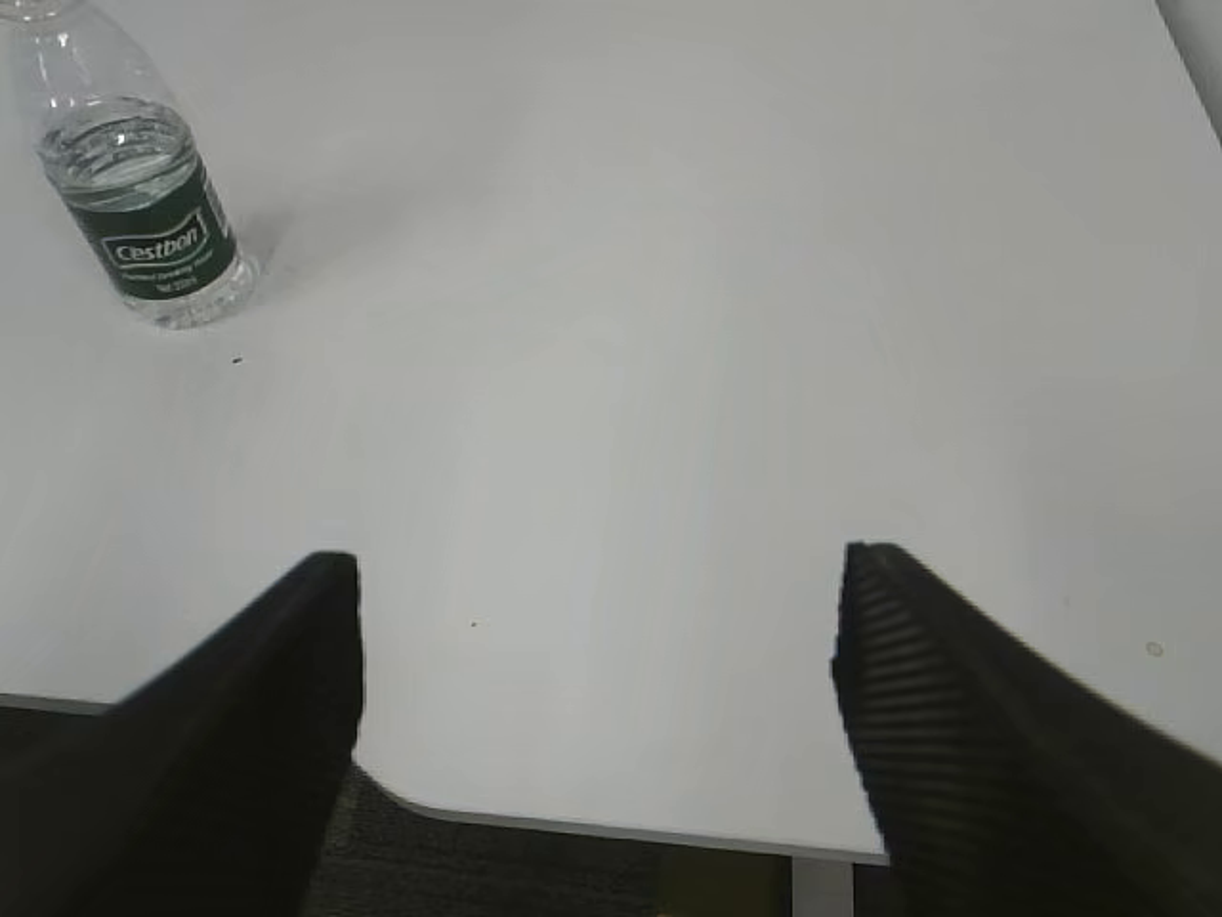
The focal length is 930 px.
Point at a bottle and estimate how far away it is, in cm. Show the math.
Pixel: (111, 138)
Edges: (54, 186), (184, 122)
Apparent span = sqrt((184 - 54)^2 + (186 - 122)^2) = 145 px
Physical span ≈ 5.8 cm
Depth = focal length * physical span / apparent span = 930 * 5.8 / 145 = 37.2 cm
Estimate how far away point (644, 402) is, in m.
0.436
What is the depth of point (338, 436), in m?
0.421
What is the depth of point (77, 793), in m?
0.070
